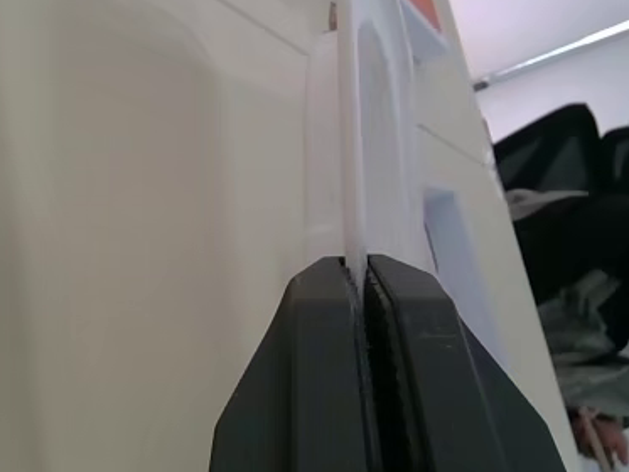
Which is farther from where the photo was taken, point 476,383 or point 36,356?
point 36,356

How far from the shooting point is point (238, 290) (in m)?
0.23

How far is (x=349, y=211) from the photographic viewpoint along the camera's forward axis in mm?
99

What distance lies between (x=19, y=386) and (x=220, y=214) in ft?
0.34

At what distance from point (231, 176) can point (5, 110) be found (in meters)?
0.10

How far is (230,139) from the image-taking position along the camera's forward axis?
252 mm

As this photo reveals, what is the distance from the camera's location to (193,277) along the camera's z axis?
0.677ft

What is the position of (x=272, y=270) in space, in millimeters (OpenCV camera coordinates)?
(-16, 13, 251)

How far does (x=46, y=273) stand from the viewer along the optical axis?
157 mm

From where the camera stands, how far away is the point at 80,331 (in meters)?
0.16

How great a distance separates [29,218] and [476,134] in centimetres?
64.1

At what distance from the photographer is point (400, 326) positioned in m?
0.07

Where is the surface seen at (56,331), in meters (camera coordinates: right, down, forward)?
(-0.060, 0.022, 0.154)

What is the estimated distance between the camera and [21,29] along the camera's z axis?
0.17 meters

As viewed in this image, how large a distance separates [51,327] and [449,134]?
507 millimetres

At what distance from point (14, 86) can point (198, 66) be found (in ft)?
0.30

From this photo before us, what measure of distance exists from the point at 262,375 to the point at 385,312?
0.053 ft

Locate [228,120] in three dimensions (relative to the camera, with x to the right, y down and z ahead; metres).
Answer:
(-0.033, -0.044, 0.254)

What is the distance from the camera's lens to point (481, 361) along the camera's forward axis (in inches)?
2.86

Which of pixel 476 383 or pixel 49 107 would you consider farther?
pixel 49 107
